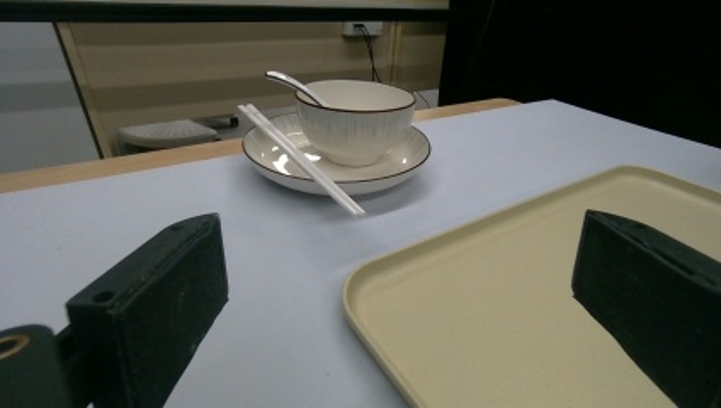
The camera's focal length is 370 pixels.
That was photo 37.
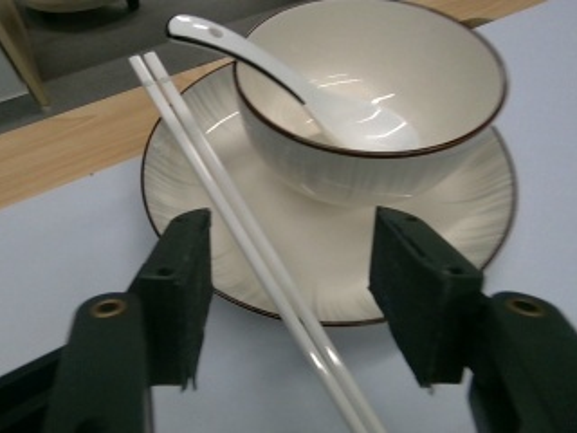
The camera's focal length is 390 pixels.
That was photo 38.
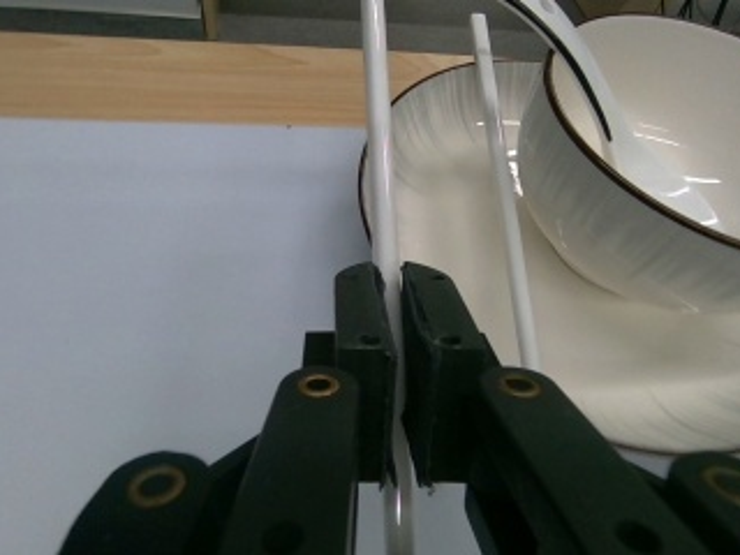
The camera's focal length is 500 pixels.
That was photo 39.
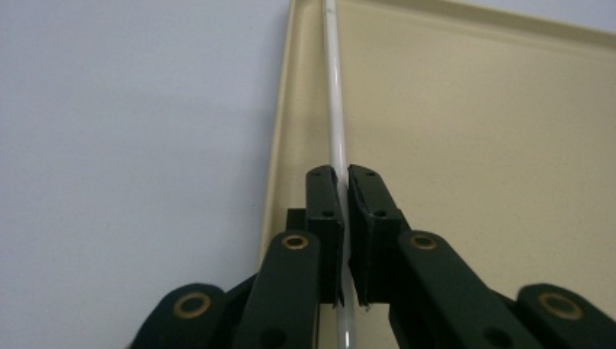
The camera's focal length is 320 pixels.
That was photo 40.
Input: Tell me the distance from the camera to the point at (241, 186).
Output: 12.6 cm
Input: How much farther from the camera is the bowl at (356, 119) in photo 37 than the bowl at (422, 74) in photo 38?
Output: 10.4 cm
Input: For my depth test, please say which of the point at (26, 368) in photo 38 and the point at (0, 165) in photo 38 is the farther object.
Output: The point at (0, 165) in photo 38
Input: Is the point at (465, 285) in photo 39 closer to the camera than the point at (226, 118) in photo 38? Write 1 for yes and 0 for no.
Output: 1
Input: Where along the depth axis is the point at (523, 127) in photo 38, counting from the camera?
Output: 25.5 cm
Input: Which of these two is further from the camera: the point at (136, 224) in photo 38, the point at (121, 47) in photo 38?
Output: The point at (121, 47) in photo 38
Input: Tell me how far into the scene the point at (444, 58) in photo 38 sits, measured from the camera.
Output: 19.4 cm
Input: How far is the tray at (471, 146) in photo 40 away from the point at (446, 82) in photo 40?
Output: 4.6 cm
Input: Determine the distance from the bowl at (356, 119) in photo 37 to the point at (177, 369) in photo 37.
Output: 25.9 cm
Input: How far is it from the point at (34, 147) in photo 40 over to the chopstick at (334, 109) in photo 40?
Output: 12.1 cm
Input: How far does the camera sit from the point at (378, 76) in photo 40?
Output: 17.3 cm
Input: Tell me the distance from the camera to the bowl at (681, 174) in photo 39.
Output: 20.4 cm
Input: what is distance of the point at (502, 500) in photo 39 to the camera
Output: 7.0 cm
